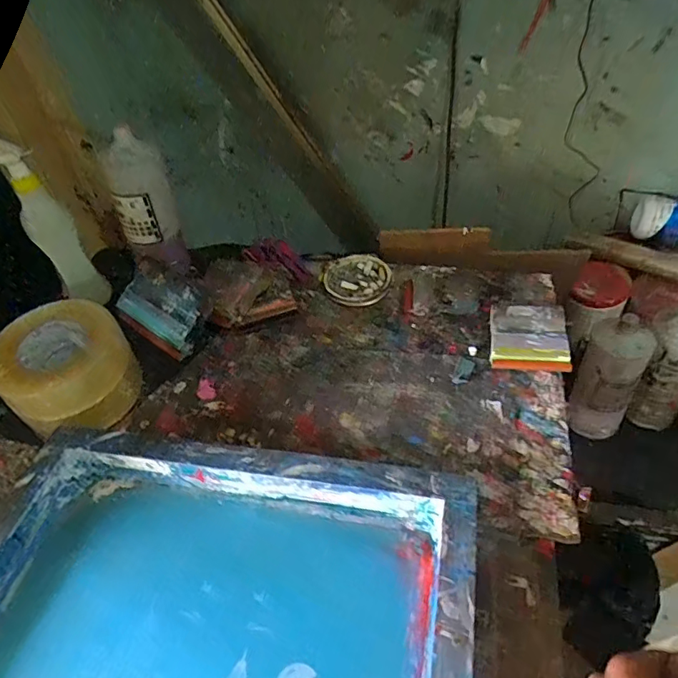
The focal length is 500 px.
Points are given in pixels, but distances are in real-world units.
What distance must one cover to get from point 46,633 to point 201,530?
152 millimetres

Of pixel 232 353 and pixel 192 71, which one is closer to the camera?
pixel 232 353

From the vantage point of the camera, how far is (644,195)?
2.799 ft

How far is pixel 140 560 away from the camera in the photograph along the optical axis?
1.590 ft

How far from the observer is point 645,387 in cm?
75.5

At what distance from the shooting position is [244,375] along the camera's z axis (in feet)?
2.105

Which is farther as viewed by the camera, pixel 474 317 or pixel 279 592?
pixel 474 317

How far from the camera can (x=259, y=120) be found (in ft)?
3.031

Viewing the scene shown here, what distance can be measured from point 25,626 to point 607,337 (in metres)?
0.740

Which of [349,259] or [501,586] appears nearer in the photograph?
[501,586]

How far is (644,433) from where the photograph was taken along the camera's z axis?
31.90 inches

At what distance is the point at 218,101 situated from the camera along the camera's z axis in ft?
3.041

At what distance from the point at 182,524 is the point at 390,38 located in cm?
73.8

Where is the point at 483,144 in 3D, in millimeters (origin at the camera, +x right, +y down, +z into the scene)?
(257, -346, 892)

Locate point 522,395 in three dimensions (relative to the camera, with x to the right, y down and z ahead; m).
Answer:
(0.207, 0.063, 0.564)

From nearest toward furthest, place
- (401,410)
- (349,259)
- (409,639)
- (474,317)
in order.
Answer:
(409,639)
(401,410)
(474,317)
(349,259)

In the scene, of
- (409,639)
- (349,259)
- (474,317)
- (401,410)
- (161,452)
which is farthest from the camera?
(349,259)

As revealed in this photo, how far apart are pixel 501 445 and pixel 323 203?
2.243 ft

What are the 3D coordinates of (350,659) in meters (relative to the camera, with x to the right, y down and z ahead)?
(0.009, 0.261, 0.408)

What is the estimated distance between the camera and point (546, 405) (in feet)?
1.800

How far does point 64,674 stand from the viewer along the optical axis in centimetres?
41.9

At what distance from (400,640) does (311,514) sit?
13.7cm

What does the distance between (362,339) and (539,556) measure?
0.322 metres
